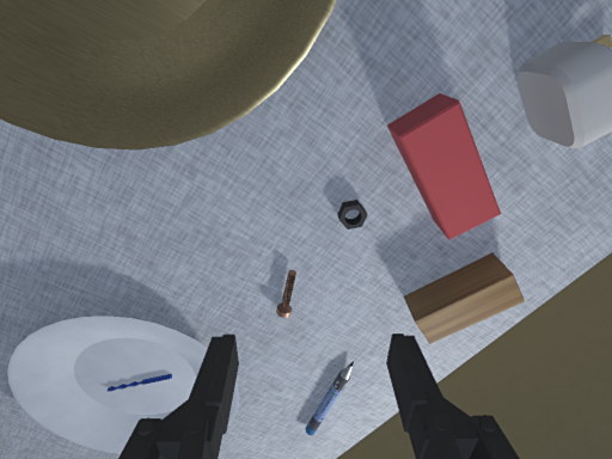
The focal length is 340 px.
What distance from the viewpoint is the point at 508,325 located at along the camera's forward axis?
28.1cm

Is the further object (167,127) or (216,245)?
(216,245)

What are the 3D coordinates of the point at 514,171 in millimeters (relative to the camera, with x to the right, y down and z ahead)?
(131, -36, 213)

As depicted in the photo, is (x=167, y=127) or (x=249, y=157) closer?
(x=167, y=127)

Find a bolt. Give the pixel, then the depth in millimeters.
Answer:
(285, 305), 248 millimeters

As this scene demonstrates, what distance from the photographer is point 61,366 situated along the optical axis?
270 millimetres

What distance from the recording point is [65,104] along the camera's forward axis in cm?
16.7

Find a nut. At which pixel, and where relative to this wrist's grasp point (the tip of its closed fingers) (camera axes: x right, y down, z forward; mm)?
[355, 220], offset (29, -56, 78)

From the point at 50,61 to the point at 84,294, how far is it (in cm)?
15.7

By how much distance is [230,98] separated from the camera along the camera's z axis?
16.7cm

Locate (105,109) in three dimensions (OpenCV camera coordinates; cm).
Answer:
(-10.0, -6.0, 17.0)

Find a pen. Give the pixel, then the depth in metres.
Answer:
(329, 399), 0.304 metres

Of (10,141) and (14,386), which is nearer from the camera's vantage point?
(10,141)

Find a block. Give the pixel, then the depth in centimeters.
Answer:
(445, 165), 18.1 centimeters

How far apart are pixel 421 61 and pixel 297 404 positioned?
0.299m

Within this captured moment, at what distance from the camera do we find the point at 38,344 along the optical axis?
0.245 m

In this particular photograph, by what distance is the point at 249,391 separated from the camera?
0.308 m

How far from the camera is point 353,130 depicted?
0.644 ft

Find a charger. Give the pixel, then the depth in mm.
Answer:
(569, 92), 152 mm

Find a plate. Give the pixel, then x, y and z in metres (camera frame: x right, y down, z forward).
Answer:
[97, 361], at (-0.169, 0.107, 0.274)

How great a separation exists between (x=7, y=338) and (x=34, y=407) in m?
0.062

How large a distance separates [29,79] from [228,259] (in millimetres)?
143

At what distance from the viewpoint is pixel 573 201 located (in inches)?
8.89
